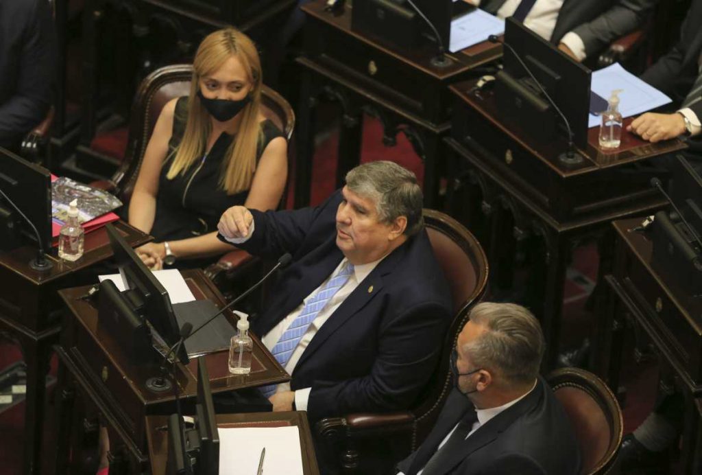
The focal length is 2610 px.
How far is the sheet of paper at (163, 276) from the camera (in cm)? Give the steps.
Edges: (99, 280), (181, 274)
Real size parallel to the image plane: about 24.5 cm
Apparent size = sqrt((181 - 99)^2 + (280 - 274)^2) = 82 px
Distance from the camera = focal length * real size / apparent size = 2610 * 24.5 / 82 = 779.8 cm
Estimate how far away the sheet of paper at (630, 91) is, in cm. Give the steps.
Edges: (587, 124), (672, 101)
Real size parallel to the image plane: about 30.7 cm
Apparent size = sqrt((672 - 587)^2 + (124 - 101)^2) = 88 px
Distance from the camera = focal length * real size / apparent size = 2610 * 30.7 / 88 = 910.5 cm
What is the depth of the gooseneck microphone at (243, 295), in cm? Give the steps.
Edges: (182, 336), (291, 256)
Real size parallel to the image plane: about 37.7 cm
Apparent size = sqrt((291 - 182)^2 + (336 - 256)^2) = 135 px
Distance from the camera = focal length * real size / apparent size = 2610 * 37.7 / 135 = 728.9 cm
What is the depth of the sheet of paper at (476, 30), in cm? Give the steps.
Edges: (448, 45), (504, 23)
Real size parallel to the image plane: about 23.0 cm
Apparent size = sqrt((504 - 448)^2 + (45 - 23)^2) = 60 px
Distance from the camera = focal length * real size / apparent size = 2610 * 23.0 / 60 = 1000.5 cm
